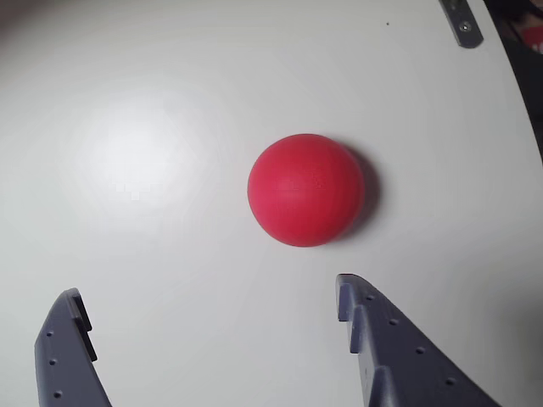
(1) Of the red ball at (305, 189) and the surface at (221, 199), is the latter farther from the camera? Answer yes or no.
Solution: Yes.
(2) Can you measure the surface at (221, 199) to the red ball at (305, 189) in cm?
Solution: 7.5 cm.
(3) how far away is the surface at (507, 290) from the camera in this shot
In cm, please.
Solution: 27.9 cm.
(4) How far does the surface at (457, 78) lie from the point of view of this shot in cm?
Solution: 27.7 cm.
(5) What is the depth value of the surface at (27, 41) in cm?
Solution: 27.2 cm.
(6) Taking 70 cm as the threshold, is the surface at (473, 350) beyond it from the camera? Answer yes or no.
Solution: No.
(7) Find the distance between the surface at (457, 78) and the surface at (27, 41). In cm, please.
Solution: 31.3 cm.
